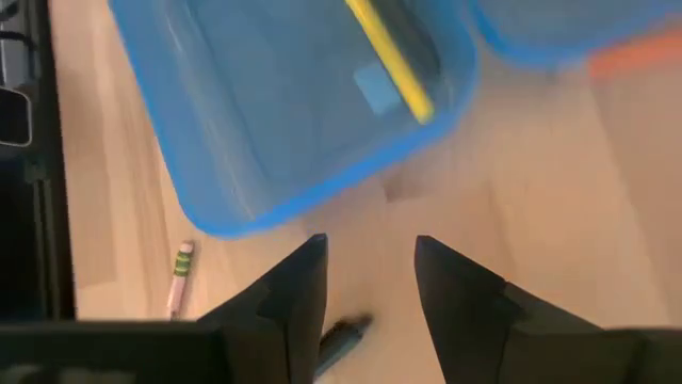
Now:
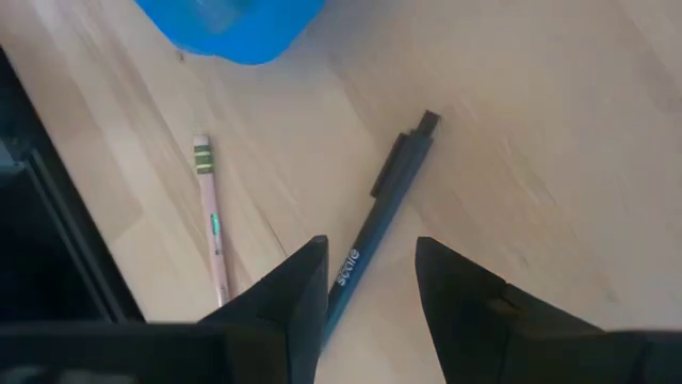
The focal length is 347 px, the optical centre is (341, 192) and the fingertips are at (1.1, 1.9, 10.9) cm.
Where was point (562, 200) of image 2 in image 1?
out of view
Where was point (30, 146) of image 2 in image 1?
[45, 176]
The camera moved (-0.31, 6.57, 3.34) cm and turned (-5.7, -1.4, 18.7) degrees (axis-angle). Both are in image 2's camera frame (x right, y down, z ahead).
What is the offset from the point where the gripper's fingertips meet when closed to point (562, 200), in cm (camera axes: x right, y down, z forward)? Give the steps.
Same point in image 1: out of view, so can't triangulate
Depth by eye ≈ 12.3 cm
Right of the camera = (x - centre x) · depth / focal length = (562 - 341) · 12.3 / 347 = 7.8 cm
Down from the camera = (y - centre y) · depth / focal length = (200 - 192) · 12.3 / 347 = 0.3 cm
Offset = (right, down, depth) - fingertips = (7.8, 0.3, 12.3) - (1.1, 1.9, 10.9) = (6.7, -1.6, 1.4) cm
Is that point where the fingertips would close? no
